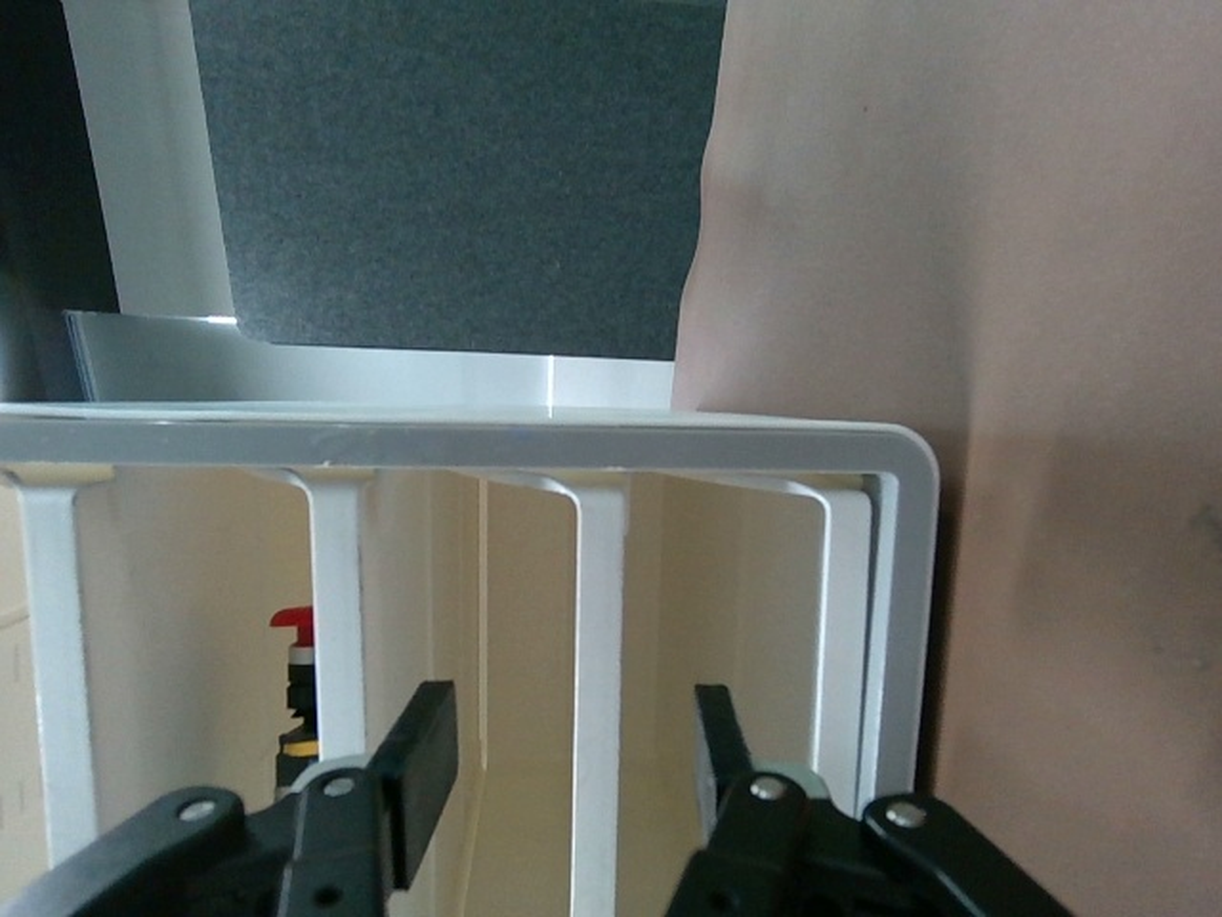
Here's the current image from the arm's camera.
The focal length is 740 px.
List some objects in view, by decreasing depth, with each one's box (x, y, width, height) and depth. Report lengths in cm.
- black bottle with red cap: [271, 606, 48, 193], 21.7 cm
- white slatted rack: [0, 405, 938, 512], 17.1 cm

